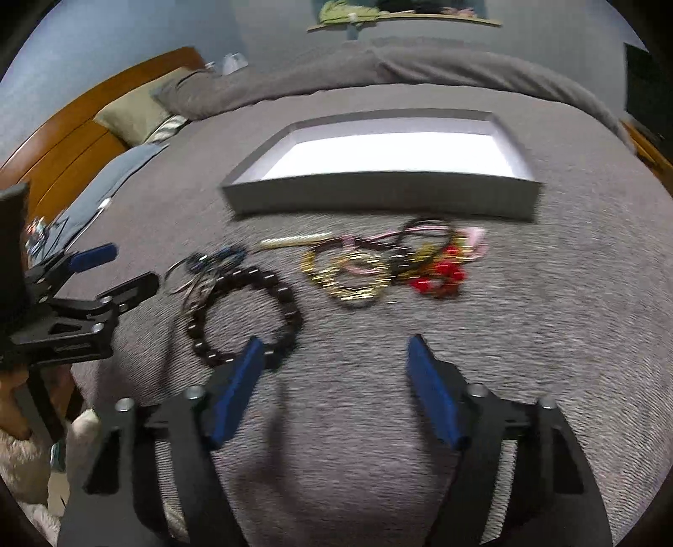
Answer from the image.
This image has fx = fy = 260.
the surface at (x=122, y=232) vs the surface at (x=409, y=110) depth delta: 0.08 meters
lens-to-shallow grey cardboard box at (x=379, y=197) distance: 0.19 meters
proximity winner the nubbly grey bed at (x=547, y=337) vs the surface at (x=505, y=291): the nubbly grey bed at (x=547, y=337)
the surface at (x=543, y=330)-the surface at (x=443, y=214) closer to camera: the surface at (x=543, y=330)
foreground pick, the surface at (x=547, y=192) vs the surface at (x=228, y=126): the surface at (x=547, y=192)
